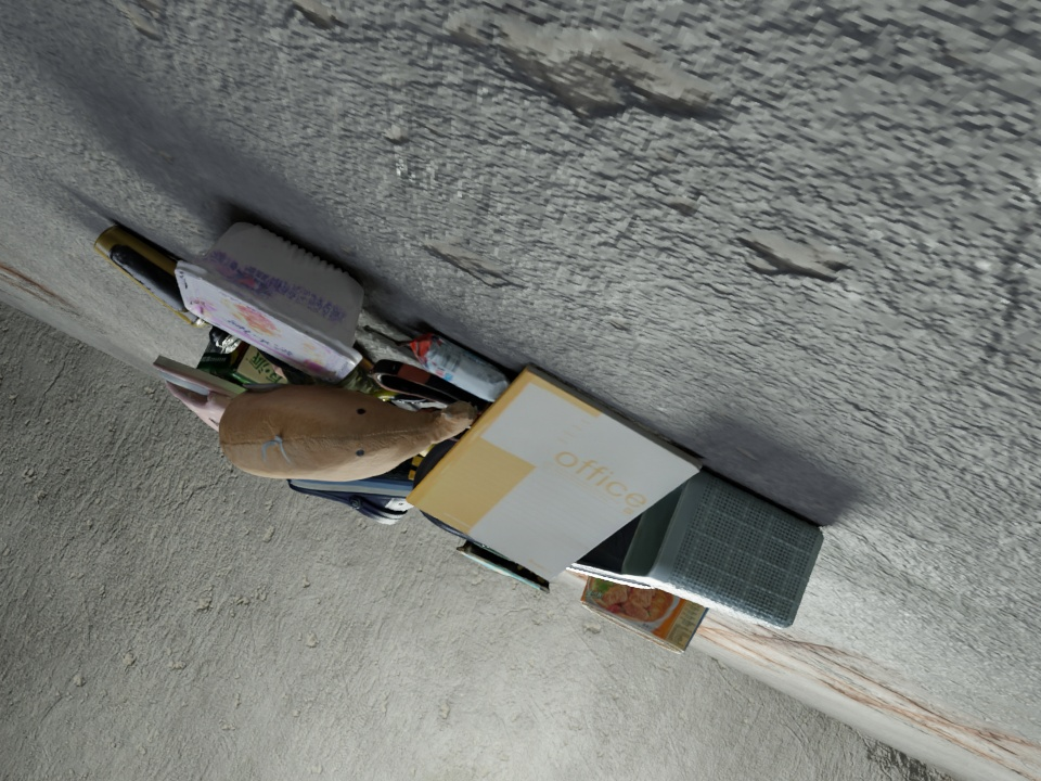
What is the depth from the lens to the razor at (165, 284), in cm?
94.5
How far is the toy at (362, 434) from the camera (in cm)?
79.2
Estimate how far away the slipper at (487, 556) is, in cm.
86.7
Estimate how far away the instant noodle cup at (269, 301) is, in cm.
72.8
